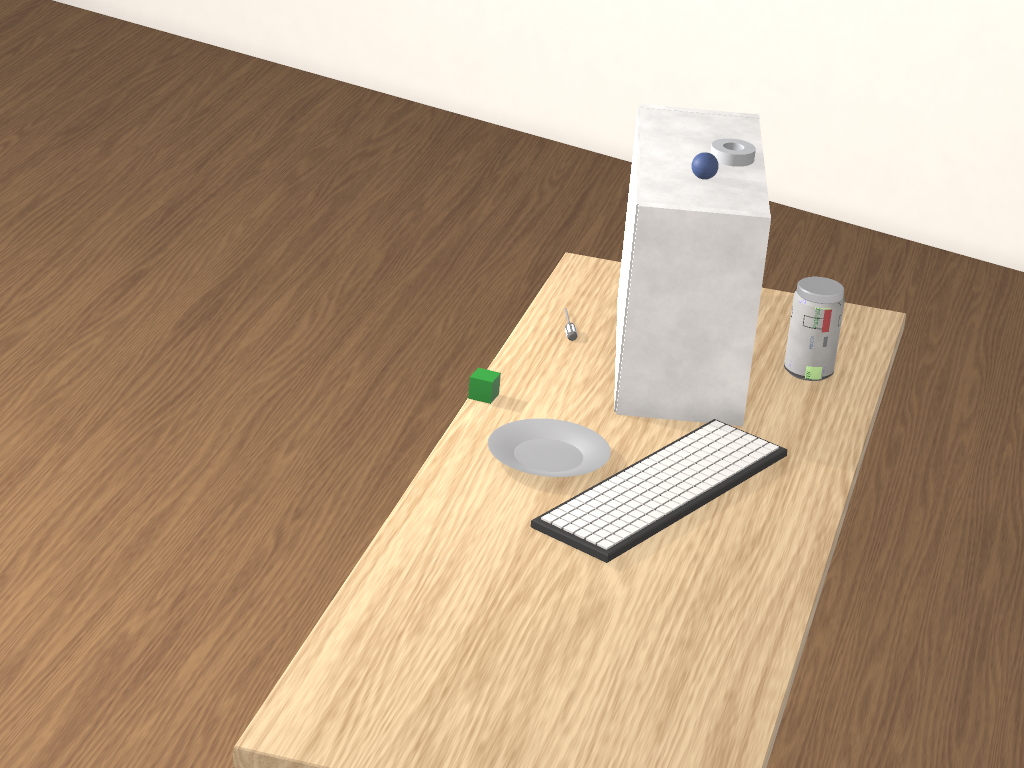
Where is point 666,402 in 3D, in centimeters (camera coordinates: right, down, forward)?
(22.8, 2.7, 357.0)

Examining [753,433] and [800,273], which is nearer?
[753,433]

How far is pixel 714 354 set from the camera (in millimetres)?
3531

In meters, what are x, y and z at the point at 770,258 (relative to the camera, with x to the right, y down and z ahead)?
(0.628, -0.305, 5.878)

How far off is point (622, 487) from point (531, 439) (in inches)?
7.63

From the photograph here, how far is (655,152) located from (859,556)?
127.4 cm

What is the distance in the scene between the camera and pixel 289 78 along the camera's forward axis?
6765mm

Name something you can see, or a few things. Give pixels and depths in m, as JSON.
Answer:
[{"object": "keyboard", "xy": [658, 490], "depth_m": 3.349}, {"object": "ball", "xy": [705, 165], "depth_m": 3.522}]

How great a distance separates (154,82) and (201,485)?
227.0 cm

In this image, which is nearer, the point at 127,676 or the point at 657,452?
the point at 657,452

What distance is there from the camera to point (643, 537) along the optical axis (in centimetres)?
324.6

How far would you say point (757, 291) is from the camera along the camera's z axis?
11.428ft

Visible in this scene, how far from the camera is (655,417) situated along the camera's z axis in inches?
141.02

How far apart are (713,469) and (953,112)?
269.3cm

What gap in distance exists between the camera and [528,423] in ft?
11.493

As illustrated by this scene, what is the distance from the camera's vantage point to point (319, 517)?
4.589 m

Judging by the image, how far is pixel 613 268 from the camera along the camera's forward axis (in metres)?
4.066

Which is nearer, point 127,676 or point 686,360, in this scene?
point 686,360
